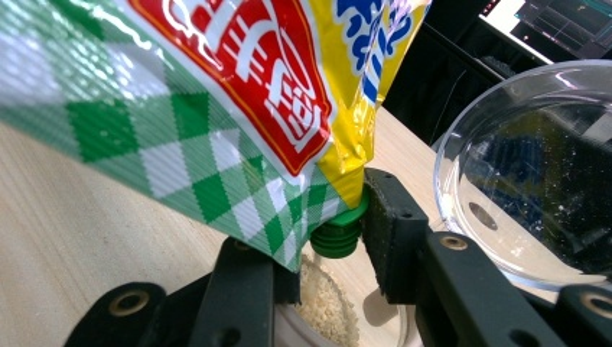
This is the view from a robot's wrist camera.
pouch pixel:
<237, 109>
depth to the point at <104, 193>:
0.18 m
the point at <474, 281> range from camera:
0.06 m
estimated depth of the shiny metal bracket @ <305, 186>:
Not found
